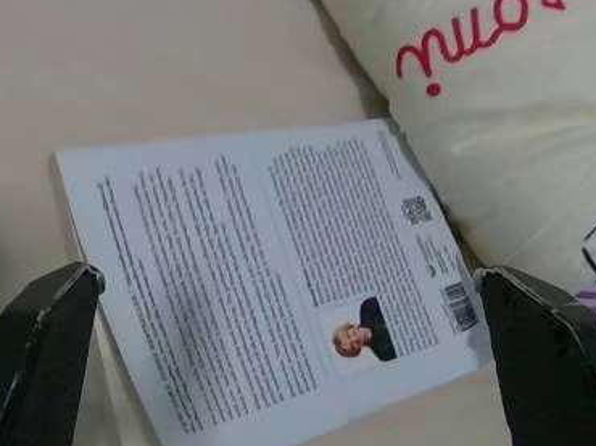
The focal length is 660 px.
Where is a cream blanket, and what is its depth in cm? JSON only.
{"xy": [535, 58], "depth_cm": 31.4}
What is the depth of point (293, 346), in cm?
30.3
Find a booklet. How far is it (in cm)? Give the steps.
Position in the image: (269, 276)
Edge pixels: (218, 136), (340, 426)
Span in the image = √((340 - 218)² + (426 - 136)²) = 315 px
True span ≈ 14.9 cm
Depth = focal length · true span / span in the image = 660 · 14.9 / 315 = 31.2 cm
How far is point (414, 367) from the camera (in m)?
0.324
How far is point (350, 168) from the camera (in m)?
0.342
